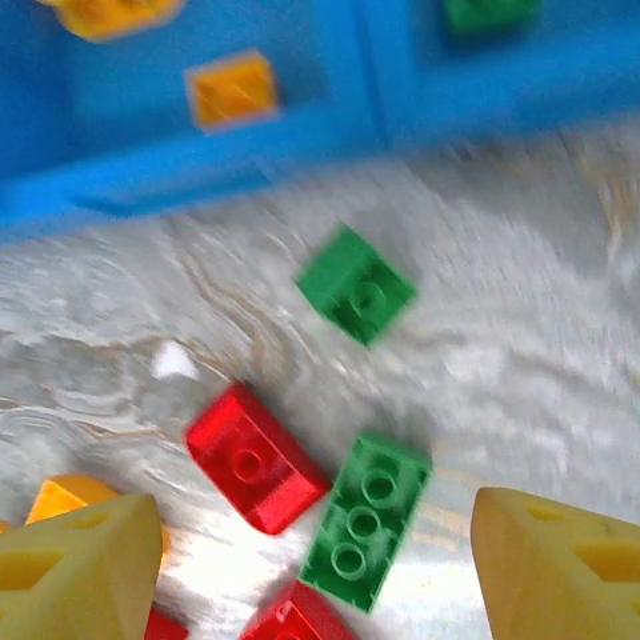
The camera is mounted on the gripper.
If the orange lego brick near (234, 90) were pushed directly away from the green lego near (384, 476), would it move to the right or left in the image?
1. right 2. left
2
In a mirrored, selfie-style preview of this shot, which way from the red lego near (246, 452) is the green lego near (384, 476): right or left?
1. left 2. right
1
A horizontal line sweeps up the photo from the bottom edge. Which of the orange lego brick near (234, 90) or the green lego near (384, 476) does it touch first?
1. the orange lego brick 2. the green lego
2
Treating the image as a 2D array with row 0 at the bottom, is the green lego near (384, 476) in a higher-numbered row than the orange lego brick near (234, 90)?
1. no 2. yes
1
